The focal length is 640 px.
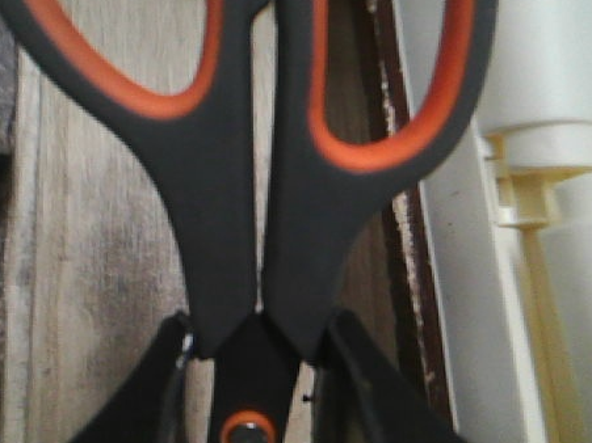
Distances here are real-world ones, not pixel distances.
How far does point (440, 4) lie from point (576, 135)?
0.193 ft

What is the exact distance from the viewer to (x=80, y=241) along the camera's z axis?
0.767 ft

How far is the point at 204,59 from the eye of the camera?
0.09 metres

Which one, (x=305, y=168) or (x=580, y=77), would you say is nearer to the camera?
(x=305, y=168)

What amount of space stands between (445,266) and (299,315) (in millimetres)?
107

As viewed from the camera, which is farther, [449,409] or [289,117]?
[449,409]

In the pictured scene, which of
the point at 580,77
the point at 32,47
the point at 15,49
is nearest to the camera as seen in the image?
the point at 32,47

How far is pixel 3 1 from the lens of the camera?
0.08 meters

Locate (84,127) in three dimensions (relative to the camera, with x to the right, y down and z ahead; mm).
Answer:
(-80, -36, 238)

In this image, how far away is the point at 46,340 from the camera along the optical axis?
0.22 m

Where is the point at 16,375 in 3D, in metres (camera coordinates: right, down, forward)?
(-0.088, 0.048, 0.201)

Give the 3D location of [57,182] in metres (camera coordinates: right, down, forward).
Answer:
(-0.088, -0.014, 0.231)

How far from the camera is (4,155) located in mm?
200

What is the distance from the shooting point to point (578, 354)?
169 millimetres

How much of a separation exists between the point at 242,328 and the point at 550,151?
0.363 ft

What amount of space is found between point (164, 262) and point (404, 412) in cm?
17.5

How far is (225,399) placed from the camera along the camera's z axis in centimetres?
11.0

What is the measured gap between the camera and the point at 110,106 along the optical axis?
0.09 meters

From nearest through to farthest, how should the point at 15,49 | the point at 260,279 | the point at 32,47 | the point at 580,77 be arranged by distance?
the point at 32,47 < the point at 260,279 < the point at 580,77 < the point at 15,49

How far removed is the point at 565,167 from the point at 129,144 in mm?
128

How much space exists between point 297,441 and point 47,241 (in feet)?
0.42

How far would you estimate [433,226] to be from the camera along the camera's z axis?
203mm

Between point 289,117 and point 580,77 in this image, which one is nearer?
point 289,117
